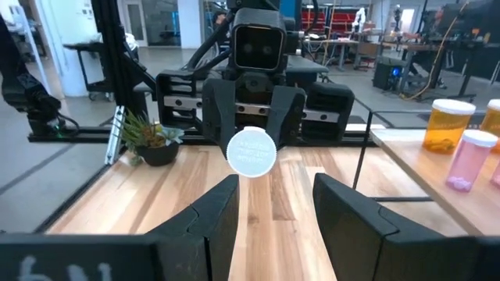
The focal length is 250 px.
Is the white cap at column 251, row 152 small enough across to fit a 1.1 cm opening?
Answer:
No.
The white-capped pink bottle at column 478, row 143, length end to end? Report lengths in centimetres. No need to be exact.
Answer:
Approx. 6 cm.
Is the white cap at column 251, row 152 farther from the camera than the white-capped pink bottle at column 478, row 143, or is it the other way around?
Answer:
The white-capped pink bottle.
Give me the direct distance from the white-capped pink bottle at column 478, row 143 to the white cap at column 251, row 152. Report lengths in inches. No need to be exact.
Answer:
Approx. 10 in.
